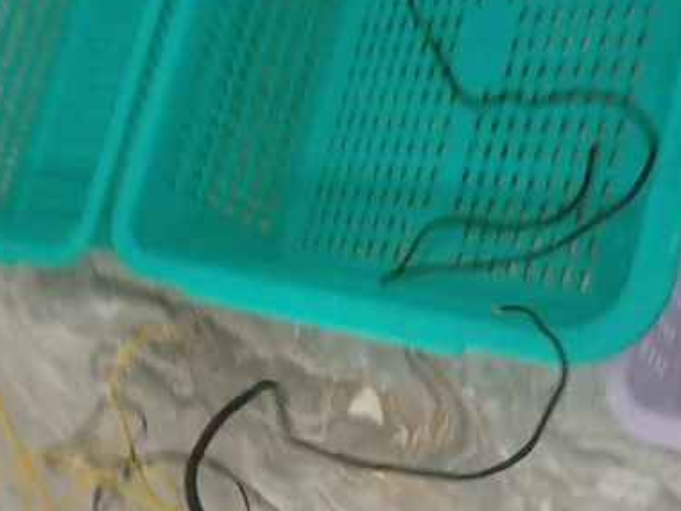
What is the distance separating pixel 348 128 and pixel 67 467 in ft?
0.99

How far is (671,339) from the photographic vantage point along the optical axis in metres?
0.31

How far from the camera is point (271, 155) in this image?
421 mm

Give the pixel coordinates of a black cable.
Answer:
[205, 440]

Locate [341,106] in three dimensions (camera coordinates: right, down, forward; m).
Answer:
(0.000, -0.090, 0.439)

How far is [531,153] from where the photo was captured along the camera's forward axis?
1.213 ft

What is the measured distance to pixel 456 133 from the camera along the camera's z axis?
39.5 centimetres

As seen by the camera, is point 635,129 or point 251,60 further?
point 251,60

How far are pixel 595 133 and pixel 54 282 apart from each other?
396 millimetres

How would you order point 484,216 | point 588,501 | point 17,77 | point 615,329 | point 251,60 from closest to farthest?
point 615,329 < point 588,501 < point 484,216 < point 251,60 < point 17,77

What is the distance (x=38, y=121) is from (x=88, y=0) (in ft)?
0.37

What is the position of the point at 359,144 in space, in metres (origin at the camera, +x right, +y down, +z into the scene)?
(0.010, -0.065, 0.424)

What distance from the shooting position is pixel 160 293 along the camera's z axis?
47.4 cm

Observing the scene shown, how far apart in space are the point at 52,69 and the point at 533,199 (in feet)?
1.41

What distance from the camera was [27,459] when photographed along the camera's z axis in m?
0.49

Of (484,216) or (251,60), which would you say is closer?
(484,216)

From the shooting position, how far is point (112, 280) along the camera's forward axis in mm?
501

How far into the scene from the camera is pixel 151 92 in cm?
37.1
